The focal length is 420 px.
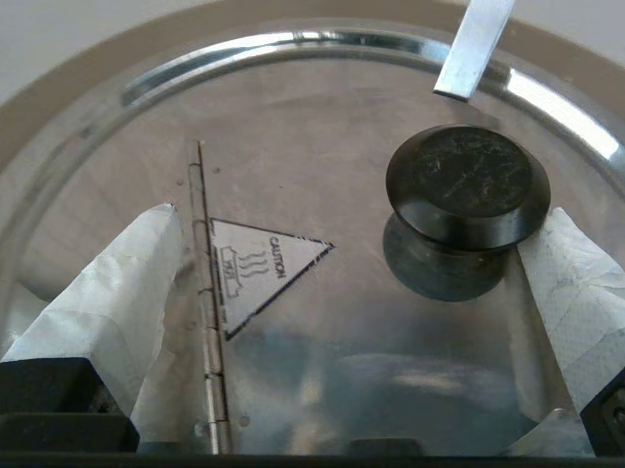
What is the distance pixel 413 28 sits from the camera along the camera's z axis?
0.643 ft

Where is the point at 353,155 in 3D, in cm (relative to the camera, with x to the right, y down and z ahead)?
(1.6, -3.2, 17.0)

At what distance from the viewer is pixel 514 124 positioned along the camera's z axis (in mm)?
178

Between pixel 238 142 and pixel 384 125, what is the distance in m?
0.061

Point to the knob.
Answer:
(467,175)

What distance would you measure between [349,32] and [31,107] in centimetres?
13.7

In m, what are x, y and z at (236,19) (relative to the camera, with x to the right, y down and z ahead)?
(-0.037, -0.103, 0.204)

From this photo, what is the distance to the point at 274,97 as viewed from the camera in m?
0.184

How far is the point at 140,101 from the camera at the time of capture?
173mm

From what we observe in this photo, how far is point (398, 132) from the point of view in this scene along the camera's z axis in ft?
0.575

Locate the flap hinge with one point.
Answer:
(204, 260)

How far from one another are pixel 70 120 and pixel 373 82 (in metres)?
0.125

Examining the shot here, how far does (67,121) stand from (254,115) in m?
0.072

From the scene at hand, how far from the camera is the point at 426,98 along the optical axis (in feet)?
0.608

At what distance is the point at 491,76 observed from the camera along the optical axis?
185 millimetres

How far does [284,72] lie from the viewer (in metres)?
0.191
